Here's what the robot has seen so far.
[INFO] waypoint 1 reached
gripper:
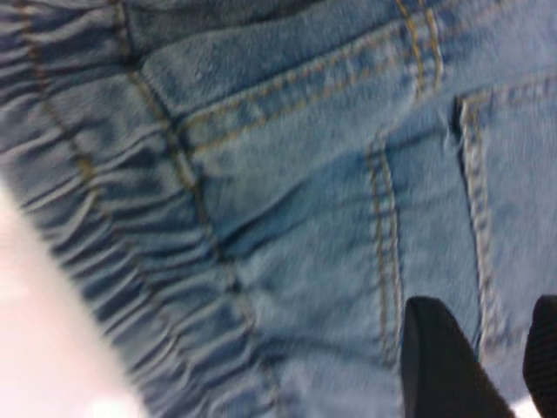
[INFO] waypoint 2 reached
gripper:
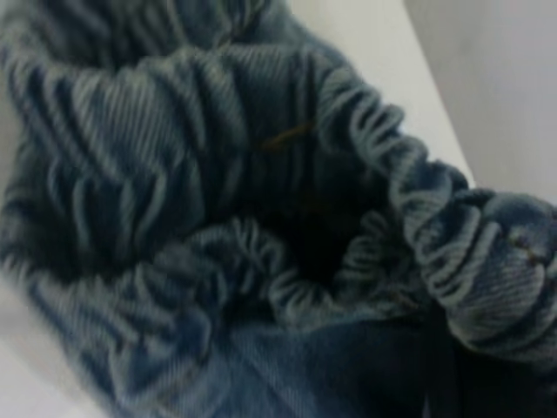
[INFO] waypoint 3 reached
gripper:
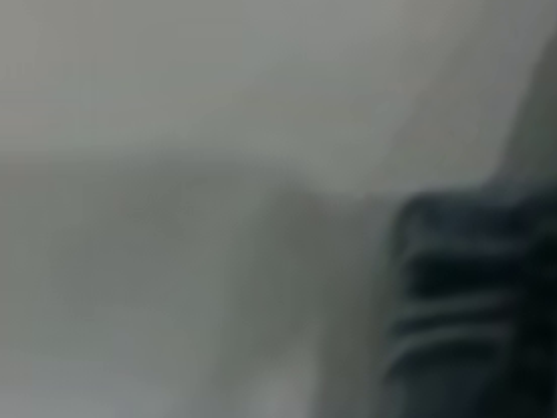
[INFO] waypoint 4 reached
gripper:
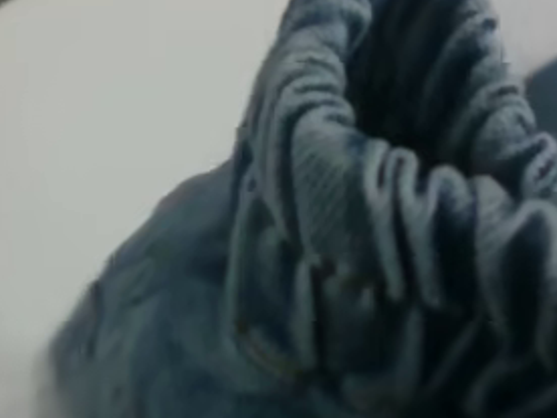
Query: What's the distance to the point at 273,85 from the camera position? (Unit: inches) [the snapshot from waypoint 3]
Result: About 7 inches.
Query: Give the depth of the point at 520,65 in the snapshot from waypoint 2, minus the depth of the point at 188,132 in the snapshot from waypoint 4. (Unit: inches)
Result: -3 inches.
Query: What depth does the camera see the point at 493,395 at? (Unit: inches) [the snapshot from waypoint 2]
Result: About 3 inches.
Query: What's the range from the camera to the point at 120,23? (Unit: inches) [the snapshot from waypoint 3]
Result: About 7 inches.
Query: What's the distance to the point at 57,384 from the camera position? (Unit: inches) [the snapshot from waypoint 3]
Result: About 6 inches.
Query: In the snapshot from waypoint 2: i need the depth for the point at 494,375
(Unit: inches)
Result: About 4 inches.
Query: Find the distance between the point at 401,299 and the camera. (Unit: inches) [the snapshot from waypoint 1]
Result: About 7 inches.
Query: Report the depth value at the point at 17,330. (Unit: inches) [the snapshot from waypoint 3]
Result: About 6 inches.
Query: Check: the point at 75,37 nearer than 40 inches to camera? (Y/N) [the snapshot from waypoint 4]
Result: Y.
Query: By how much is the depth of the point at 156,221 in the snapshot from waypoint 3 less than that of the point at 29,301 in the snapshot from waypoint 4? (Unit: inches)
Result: 8 inches.
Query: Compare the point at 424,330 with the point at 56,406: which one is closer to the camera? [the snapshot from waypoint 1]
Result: The point at 424,330.
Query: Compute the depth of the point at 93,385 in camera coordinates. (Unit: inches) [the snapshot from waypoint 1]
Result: About 6 inches.
